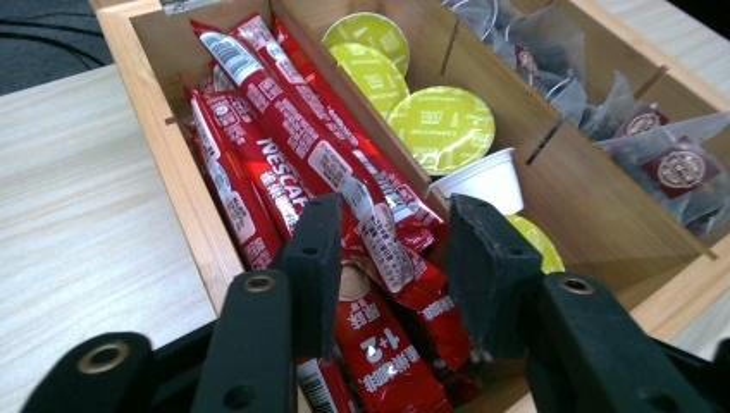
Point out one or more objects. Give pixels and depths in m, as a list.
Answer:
- yellow-lidded capsules (441, 128): 0.184 m
- red coffee sticks (284, 164): 0.140 m
- wooden tea box (176, 186): 0.125 m

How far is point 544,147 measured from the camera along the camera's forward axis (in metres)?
0.17

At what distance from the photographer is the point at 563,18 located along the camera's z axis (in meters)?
0.20

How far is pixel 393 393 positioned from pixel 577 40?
19.3 cm

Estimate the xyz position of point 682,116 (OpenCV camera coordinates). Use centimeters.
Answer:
(14.8, -4.2, 17.3)

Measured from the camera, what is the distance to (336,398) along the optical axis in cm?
10.9

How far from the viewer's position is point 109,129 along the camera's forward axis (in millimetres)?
228

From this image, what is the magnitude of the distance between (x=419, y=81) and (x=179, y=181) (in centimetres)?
15.2

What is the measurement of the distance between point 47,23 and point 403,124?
1584 mm

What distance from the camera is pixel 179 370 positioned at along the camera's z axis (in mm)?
66

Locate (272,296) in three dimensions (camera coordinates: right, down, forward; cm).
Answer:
(-1.6, 1.6, 6.5)

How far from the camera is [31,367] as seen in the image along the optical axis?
0.16m

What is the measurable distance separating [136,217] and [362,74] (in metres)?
0.14

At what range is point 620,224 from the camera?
149mm

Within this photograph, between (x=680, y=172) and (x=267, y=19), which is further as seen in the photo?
(x=267, y=19)

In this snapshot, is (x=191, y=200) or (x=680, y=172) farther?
(x=680, y=172)

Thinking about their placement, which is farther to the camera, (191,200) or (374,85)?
(374,85)

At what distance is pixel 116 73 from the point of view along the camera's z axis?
0.25m
